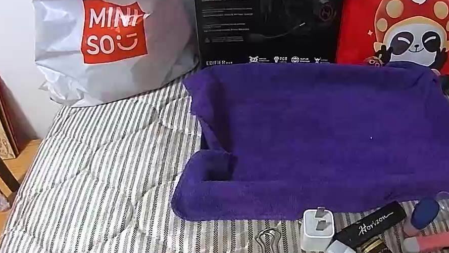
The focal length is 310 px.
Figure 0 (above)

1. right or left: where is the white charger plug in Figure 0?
right
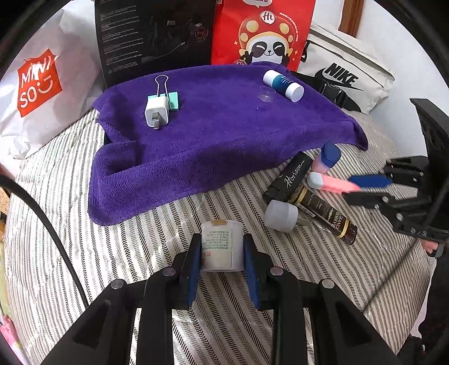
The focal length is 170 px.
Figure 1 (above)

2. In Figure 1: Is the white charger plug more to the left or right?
left
